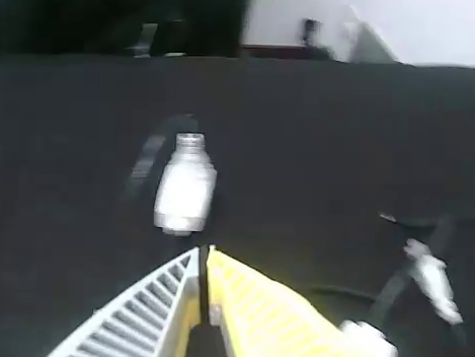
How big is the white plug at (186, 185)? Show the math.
Real span ≈ 6.9 cm
Edge pixels: (175, 235), (198, 134)
Span in the image = √((198 - 175)² + (235 - 134)²) = 104 px
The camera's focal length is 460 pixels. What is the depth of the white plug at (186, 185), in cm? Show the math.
Depth = focal length × real span / span in the image = 460 × 6.9 / 104 = 30.5 cm
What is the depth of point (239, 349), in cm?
9.0
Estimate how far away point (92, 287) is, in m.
0.278
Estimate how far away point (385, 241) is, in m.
0.325
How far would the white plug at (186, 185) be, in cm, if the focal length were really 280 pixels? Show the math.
Depth = focal length × real span / span in the image = 280 × 6.9 / 104 = 18.6 cm
